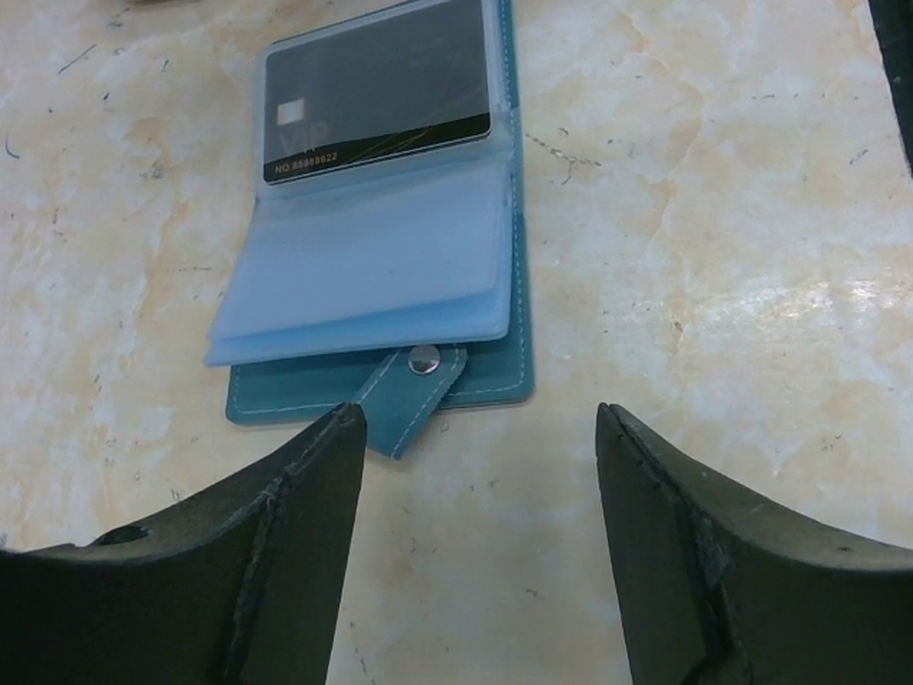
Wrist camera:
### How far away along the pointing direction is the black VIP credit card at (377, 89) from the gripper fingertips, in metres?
Looks like 0.123 m.

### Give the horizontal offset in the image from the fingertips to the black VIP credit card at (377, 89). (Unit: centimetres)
That's 3.5 cm left.

